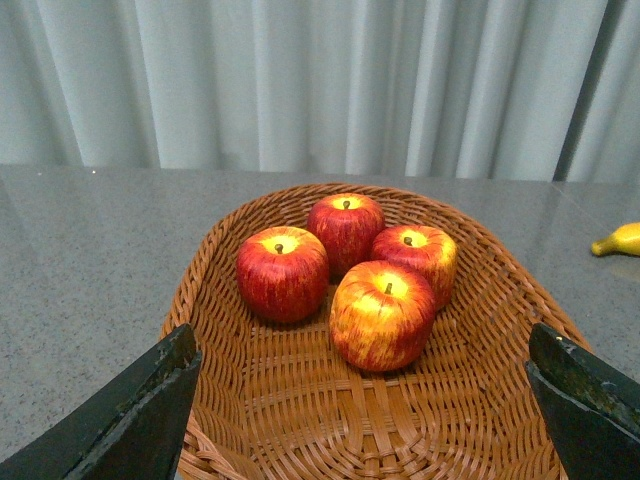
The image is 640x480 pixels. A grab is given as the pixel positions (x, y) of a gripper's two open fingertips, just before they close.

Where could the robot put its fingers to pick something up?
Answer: [[316, 313], [447, 319]]

